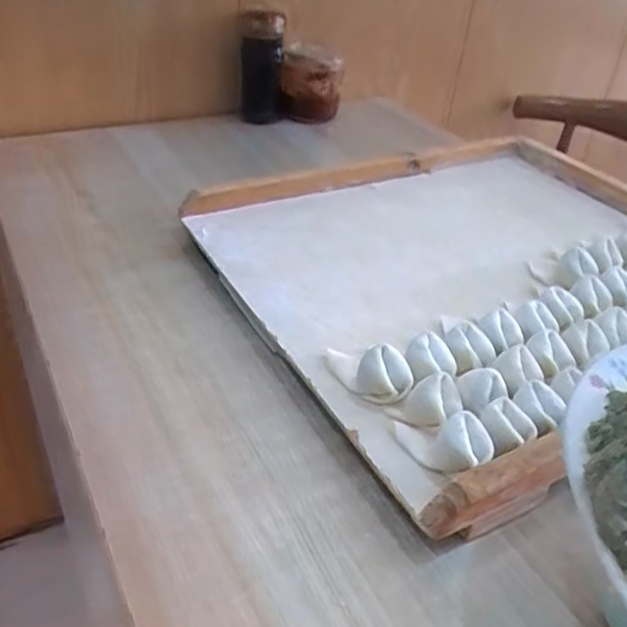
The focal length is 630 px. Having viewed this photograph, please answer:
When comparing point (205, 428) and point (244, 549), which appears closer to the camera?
point (244, 549)

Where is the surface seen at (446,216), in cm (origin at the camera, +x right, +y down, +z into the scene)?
(13.1, -9.6, 62.0)

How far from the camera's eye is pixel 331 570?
32.9 centimetres

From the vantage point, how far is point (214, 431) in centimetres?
39.6

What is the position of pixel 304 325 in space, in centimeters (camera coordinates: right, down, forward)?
(-0.7, 0.9, 46.2)

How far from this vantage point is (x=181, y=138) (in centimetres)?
74.9

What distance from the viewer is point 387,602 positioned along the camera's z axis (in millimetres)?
316

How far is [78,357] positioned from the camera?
439mm

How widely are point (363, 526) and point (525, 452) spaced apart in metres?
0.100

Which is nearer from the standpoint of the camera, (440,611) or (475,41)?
(440,611)

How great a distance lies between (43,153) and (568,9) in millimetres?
920

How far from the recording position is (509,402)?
37.1 centimetres

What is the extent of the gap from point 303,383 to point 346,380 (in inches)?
1.30

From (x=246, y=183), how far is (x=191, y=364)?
211mm

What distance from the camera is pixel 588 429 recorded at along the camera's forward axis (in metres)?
0.283

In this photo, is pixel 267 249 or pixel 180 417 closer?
pixel 180 417

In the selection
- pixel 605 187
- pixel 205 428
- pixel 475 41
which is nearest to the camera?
pixel 205 428

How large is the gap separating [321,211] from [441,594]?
1.219 feet

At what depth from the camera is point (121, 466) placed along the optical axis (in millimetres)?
374

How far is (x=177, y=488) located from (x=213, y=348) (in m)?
0.124

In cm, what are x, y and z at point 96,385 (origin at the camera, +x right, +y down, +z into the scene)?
(-14.6, 4.9, 42.1)

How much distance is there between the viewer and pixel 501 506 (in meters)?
0.342

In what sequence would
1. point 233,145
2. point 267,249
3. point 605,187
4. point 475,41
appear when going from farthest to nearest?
point 475,41 > point 233,145 > point 605,187 > point 267,249
